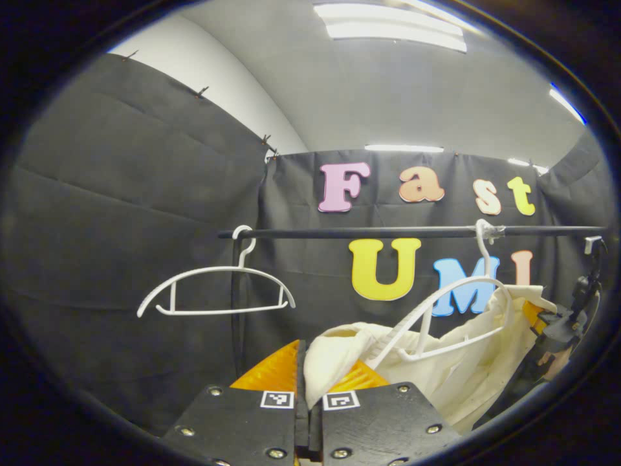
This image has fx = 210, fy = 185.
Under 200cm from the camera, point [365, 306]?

yes

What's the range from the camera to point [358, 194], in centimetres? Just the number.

124.6

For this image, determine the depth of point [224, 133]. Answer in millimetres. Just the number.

1165

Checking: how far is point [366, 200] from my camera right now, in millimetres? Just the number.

1215

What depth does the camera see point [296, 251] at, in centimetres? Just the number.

113.6

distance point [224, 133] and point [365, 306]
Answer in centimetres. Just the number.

146.0

